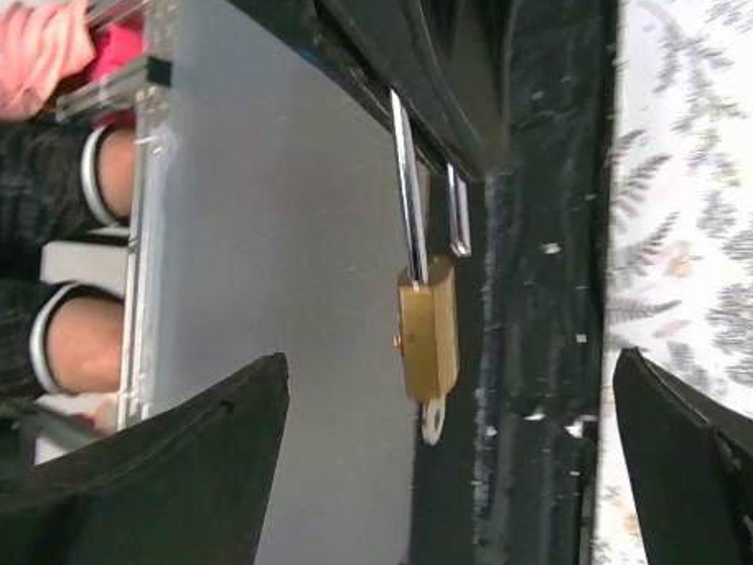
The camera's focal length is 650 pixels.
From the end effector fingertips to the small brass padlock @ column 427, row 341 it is 0.012 m.
